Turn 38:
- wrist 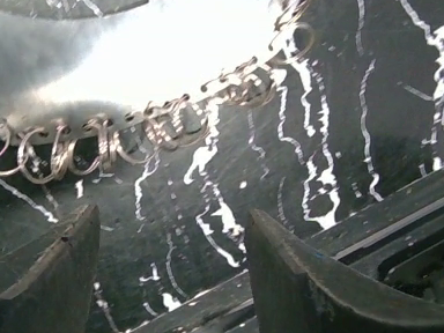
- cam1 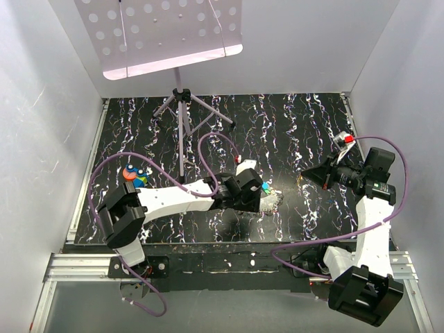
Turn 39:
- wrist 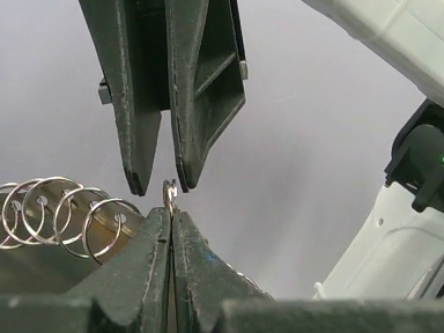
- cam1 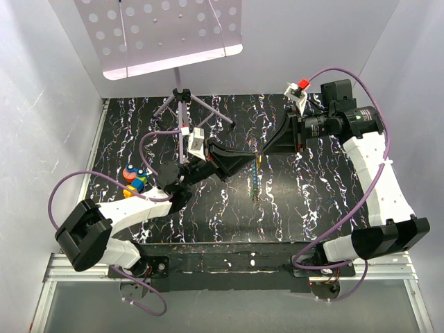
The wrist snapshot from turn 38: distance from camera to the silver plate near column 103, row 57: 19.2cm
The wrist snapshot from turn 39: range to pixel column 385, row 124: 67.5cm
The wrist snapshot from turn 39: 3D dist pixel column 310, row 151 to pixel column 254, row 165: 8.4cm
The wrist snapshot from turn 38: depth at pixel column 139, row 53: 19.8cm
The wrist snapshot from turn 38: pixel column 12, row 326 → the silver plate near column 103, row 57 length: 14.6cm
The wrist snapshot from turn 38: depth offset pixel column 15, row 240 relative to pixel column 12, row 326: 13.7cm
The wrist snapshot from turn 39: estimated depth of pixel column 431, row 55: 32.9cm
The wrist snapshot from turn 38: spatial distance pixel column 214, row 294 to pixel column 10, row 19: 18.0cm
